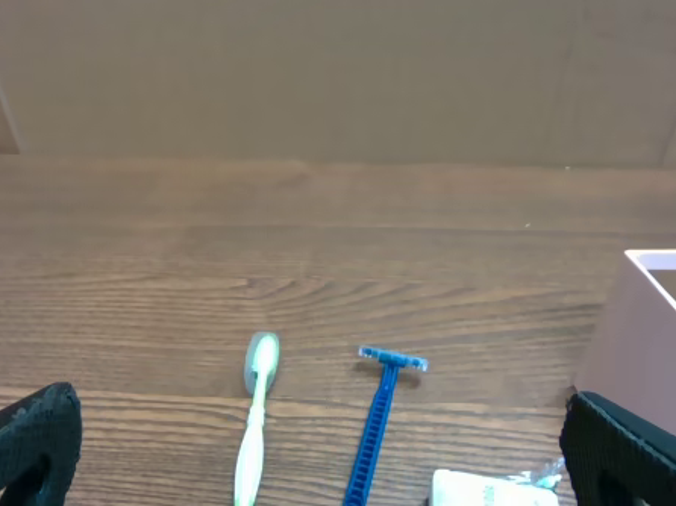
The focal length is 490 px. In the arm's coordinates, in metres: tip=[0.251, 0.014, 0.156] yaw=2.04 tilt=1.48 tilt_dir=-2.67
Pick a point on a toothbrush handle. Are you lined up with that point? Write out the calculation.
Toothbrush handle: pixel (252, 446)
Where the gripper would land, going straight down: below the picture
Gap right in the picture ~ -0.036 m
Gap up in the picture ~ 0.099 m
Picture right, in the arm's axes = (cos(yaw), sin(yaw)) = (cos(2.04), sin(2.04)) = (-0.452, 0.892)
Picture up, in the arm's axes = (-sin(yaw), cos(yaw)) = (-0.892, -0.452)
Move = gap right * picture right + gap up * picture up = -0.036 * (-0.452, 0.892) + 0.099 * (-0.892, -0.452) = (-0.072, -0.077) m
New position = tip + move = (0.251, 0.014) + (-0.072, -0.077) = (0.179, -0.063) m
Distance to move = sqrt((-0.072)**2 + (-0.077)**2) = 0.105 m
Lined up (within 0.02 m)? 0.105 >= 0.02, so no
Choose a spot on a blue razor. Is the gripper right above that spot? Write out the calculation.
Blue razor: pixel (396, 361)
Where the gripper would land, going straight down: below the picture
Gap right in the picture ~ 0.046 m
Gap up in the picture ~ 0.159 m
Picture right, in the arm's axes = (cos(yaw), sin(yaw)) = (cos(2.04), sin(2.04)) = (-0.452, 0.892)
Picture up, in the arm's axes = (-sin(yaw), cos(yaw)) = (-0.892, -0.452)
Move = gap right * picture right + gap up * picture up = 0.046 * (-0.452, 0.892) + 0.159 * (-0.892, -0.452) = (-0.163, -0.031) m
New position = tip + move = (0.251, 0.014) + (-0.163, -0.031) = (0.088, -0.017) m
Distance to move = sqrt((-0.163)**2 + (-0.031)**2) = 0.166 m
Lined up (within 0.02 m)? 0.166 >= 0.02, so no
